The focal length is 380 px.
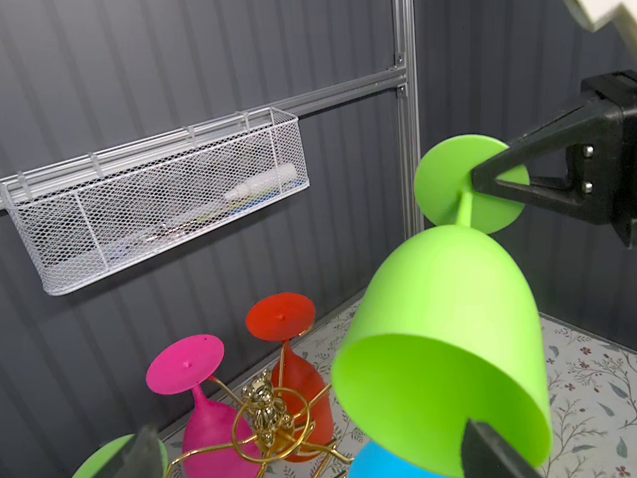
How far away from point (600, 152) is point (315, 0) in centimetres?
62.5

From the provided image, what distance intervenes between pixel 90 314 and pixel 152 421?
241 mm

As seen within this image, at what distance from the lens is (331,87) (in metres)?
0.75

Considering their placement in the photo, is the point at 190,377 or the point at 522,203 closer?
the point at 522,203

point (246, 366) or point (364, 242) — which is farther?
point (364, 242)

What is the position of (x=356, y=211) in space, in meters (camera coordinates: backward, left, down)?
(-0.906, -0.089, -0.063)

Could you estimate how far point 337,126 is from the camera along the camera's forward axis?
802mm

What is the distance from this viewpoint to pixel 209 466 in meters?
0.39

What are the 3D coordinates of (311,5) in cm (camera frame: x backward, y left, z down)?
(-68.8, 1.3, -40.1)

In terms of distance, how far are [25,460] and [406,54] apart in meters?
0.99

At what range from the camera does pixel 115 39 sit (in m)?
0.51

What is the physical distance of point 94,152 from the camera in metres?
0.53

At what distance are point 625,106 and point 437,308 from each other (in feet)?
0.52

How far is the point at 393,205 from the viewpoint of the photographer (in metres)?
0.99

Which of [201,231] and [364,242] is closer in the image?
[201,231]

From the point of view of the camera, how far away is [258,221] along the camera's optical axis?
740mm

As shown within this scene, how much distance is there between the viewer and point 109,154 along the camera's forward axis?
0.53 m
